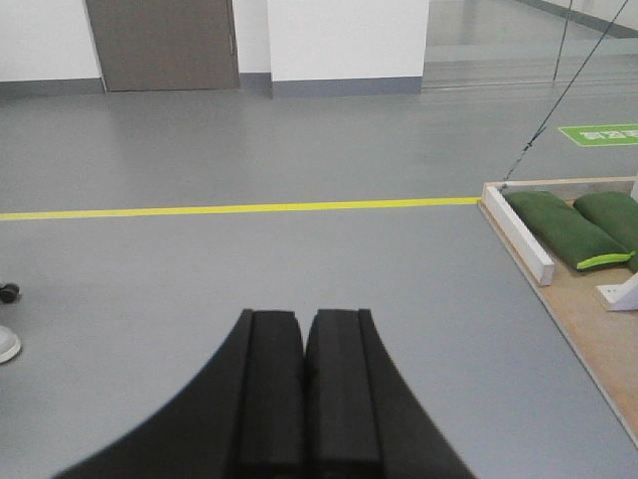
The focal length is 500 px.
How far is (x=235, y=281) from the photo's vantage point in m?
1.586

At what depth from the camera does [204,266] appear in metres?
1.660

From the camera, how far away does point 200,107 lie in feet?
10.131

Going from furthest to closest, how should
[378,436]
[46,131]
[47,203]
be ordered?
[46,131] → [47,203] → [378,436]

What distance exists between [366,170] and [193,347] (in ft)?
4.018

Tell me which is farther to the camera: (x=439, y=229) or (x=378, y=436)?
(x=439, y=229)

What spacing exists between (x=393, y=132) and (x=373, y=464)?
2658mm

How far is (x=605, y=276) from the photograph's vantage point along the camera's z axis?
1.546 meters

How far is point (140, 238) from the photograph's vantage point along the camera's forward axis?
71.37 inches

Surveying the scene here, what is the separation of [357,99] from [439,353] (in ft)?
7.128

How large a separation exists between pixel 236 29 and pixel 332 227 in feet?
6.496

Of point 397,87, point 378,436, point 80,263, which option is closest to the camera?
point 378,436

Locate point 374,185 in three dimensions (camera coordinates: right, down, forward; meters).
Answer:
(0.240, -0.233, 2.136)

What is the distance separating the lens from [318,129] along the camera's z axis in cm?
270.4

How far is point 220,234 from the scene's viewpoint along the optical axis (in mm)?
1826

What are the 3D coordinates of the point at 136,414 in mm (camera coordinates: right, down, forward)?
(-425, 406, 1170)

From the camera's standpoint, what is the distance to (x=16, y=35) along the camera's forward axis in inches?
125.66

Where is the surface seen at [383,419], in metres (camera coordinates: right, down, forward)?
(0.013, 0.036, 0.101)

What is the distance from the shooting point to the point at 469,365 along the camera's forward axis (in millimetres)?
1281

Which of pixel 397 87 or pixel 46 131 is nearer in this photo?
pixel 46 131

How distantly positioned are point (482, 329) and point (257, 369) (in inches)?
54.06

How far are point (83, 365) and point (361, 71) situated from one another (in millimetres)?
2460

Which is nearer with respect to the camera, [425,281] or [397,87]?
[425,281]
